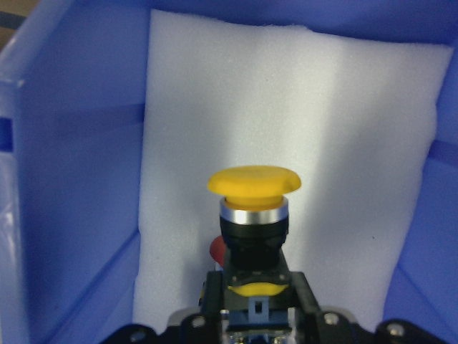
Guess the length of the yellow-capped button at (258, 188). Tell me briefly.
Around 3.9 cm long.
